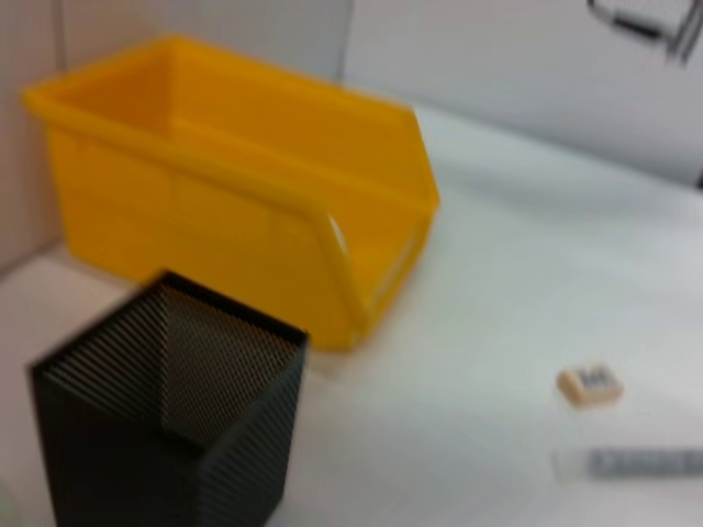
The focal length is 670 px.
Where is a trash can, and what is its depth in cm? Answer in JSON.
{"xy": [243, 220], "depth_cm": 35.4}
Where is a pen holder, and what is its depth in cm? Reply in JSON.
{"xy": [166, 429], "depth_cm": 32.6}
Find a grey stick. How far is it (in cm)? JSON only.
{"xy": [637, 464], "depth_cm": 36.9}
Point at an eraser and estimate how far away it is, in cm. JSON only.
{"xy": [590, 384], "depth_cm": 40.6}
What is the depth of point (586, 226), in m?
0.569
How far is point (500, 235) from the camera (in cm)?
53.9
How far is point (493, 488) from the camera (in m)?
0.345
